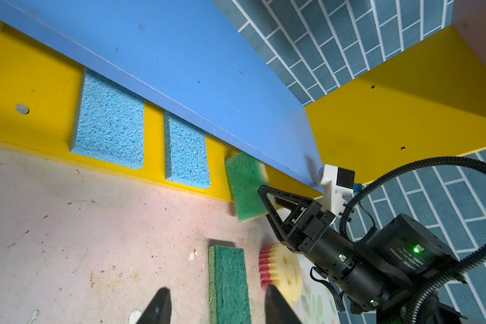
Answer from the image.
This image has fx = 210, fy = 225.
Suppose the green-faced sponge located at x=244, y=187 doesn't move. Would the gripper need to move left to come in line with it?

No

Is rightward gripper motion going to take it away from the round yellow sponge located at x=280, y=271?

No

